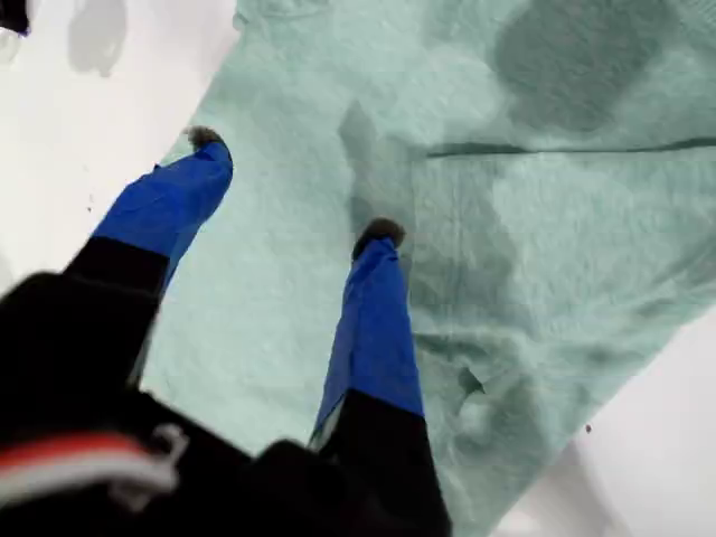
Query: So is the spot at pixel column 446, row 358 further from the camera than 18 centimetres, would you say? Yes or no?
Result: yes
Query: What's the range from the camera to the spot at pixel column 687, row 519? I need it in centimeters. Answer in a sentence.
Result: Seen from the camera, the spot at pixel column 687, row 519 lies at a depth of 22.1 centimetres.
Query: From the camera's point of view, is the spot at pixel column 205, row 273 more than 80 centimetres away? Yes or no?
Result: no
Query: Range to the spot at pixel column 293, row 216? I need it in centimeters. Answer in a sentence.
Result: The camera is separated from the spot at pixel column 293, row 216 by 28.9 centimetres.
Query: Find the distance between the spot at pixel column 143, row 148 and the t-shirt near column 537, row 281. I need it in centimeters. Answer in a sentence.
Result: Between the spot at pixel column 143, row 148 and the t-shirt near column 537, row 281, the distance is 24.6 centimetres.
